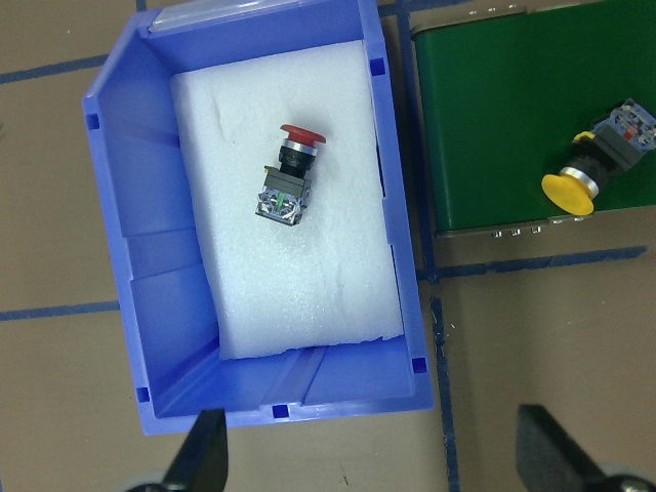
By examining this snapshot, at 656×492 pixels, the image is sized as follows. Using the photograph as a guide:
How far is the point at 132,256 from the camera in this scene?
328mm

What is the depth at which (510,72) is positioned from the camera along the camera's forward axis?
13.41 inches

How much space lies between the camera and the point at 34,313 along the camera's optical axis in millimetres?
476

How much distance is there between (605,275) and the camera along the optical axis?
16.14 inches

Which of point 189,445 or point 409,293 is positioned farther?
point 409,293

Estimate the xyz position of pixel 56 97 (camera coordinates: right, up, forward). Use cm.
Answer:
(-26.4, 14.1, 45.3)

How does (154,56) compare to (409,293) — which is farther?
(154,56)

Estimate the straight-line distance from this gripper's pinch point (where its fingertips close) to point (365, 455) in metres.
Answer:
0.322

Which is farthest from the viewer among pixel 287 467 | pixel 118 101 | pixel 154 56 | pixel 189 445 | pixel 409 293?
pixel 287 467

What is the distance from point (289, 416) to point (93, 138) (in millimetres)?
227

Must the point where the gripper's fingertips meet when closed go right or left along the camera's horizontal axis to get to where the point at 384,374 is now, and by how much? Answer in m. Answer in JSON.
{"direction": "right", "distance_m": 0.026}

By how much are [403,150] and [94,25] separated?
0.311 metres

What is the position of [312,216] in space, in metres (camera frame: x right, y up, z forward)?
(-0.018, 0.024, 0.408)

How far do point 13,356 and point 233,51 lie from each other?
377 mm

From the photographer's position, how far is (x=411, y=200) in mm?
422

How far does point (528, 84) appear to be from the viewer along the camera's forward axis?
1.114 feet

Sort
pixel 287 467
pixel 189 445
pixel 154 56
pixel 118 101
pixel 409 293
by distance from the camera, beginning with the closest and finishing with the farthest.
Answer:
pixel 189 445 < pixel 409 293 < pixel 118 101 < pixel 154 56 < pixel 287 467

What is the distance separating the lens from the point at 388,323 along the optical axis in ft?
1.338

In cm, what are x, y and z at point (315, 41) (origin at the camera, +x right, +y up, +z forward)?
(-1.4, 17.0, 39.5)

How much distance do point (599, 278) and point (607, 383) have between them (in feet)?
0.312

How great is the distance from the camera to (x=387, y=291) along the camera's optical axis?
0.406 meters

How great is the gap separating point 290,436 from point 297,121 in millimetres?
294

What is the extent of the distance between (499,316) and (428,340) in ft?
0.218

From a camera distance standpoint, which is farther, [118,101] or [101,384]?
[101,384]

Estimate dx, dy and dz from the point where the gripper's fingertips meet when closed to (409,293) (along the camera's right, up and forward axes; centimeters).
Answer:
(3.7, 2.8, 14.0)

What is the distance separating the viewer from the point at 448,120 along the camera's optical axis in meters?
0.349

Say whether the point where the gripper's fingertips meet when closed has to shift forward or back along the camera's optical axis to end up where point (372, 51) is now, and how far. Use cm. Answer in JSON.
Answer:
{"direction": "forward", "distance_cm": 12.9}
